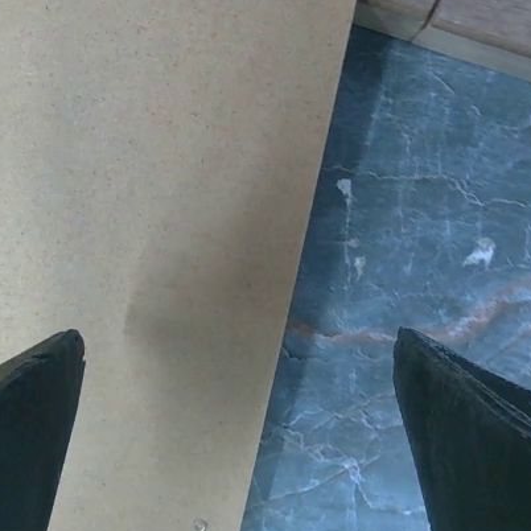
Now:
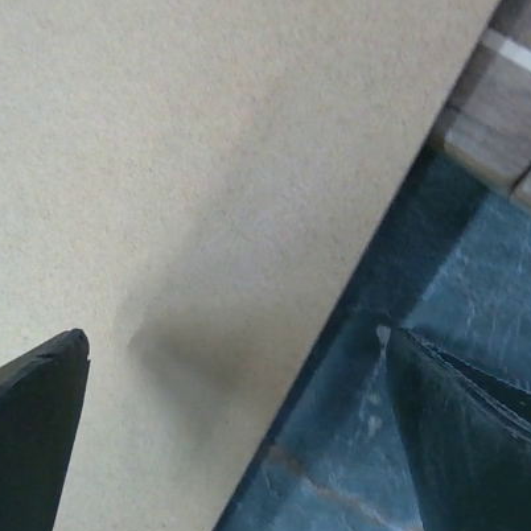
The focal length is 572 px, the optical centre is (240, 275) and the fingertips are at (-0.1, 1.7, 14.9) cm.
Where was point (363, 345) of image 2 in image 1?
[330, 198]
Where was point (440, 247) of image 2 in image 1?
[367, 97]
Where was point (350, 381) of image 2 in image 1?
[329, 235]
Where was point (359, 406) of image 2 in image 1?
[344, 253]
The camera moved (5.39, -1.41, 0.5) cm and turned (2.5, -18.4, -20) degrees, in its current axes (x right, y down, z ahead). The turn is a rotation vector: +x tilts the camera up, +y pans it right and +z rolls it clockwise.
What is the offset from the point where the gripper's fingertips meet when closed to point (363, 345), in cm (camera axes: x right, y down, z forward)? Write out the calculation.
Match in image 1: (330, 198)
Lens distortion: small
Corrected for the turn = (330, 198) rotated by (-2.5, 18.4, 20) degrees = (551, 289)
Shift in x = 551 - 363 = 188 px
Pixels from centre = 551 - 240 = 311 px
Depth = (focal length * move right - pixels from centre * move ahead) / shift = (572 * 5.39 - 311 * 0.5) / 188 = (3083.08 - 155.5) / 188 = 2927.58 / 188 = 15.6 cm
Right of the camera = (x - centre x) * depth / focal length = (363 - 240) * 15.6 / 572 = 3.4 cm
Down from the camera = (y - centre y) * depth / focal length = (345 - 275) * 15.6 / 572 = 1.9 cm
Offset = (right, down, depth) - fingertips = (3.4, 1.9, 15.6) - (-0.1, 1.7, 14.9) = (3.5, 0.2, 0.7) cm
Is that point where the fingertips would close? maybe
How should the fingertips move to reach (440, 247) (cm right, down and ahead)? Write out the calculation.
Match in image 1: (367, 97)
Lens distortion: small
Corrected for the turn = (367, 97) rotated by (-2.5, 18.4, 20) degrees = (636, 195)
Shift in x = 636 - 440 = 196 px
Pixels from centre = 636 - 240 = 396 px
Depth = (focal length * move right - pixels from centre * move ahead) / shift = (572 * 5.39 - 396 * 0.5) / 196 = (3083.08 - 198) / 196 = 2885.08 / 196 = 14.7 cm
Right of the camera = (x - centre x) * depth / focal length = (440 - 240) * 14.7 / 572 = 5.1 cm
Down from the camera = (y - centre y) * depth / focal length = (247 - 275) * 14.7 / 572 = -0.7 cm
Offset = (right, down, depth) - fingertips = (5.1, -0.7, 14.7) - (-0.1, 1.7, 14.9) = (5.2, -2.4, -0.2) cm
Is that point where the fingertips would close? no
